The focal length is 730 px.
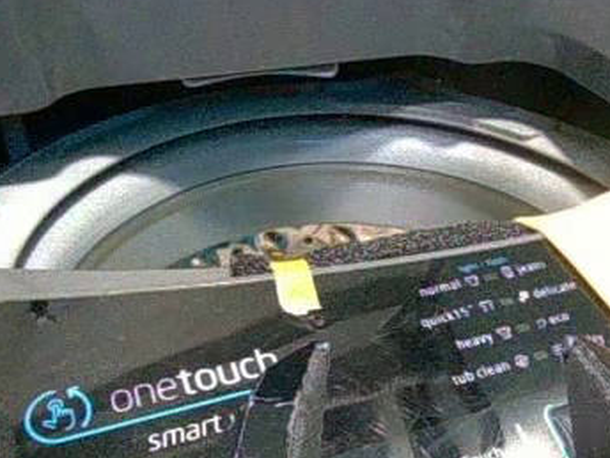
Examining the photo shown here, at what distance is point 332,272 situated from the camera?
0.542ft

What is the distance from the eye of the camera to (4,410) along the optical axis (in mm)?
132

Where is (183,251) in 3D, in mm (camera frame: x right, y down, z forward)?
(-88, 17, 536)

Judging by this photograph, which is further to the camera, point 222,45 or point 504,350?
point 222,45

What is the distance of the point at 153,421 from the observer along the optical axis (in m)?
0.133

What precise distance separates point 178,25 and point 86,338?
303 mm

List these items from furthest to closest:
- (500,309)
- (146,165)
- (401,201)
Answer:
1. (401,201)
2. (146,165)
3. (500,309)

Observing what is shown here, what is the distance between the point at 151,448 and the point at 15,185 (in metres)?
0.332

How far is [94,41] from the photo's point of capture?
1.323 feet

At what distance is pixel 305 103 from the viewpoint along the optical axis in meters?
0.526

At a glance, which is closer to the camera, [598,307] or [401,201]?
[598,307]

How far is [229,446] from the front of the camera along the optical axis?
0.084 m

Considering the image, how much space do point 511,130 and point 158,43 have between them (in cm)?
24.7

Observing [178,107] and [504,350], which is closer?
[504,350]

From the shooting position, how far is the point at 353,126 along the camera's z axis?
1.759ft

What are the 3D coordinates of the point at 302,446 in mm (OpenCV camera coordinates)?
(0, 26, 84)

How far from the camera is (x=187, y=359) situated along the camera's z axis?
0.144 meters

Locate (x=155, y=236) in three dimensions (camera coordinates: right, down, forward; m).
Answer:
(-0.103, 0.006, 0.509)

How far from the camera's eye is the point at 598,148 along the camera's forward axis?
1.557ft

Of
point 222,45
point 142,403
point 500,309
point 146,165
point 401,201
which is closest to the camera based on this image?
point 142,403

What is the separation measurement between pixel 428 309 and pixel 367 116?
0.389 meters

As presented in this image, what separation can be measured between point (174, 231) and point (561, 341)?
1.292ft

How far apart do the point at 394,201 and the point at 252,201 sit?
10.8 centimetres
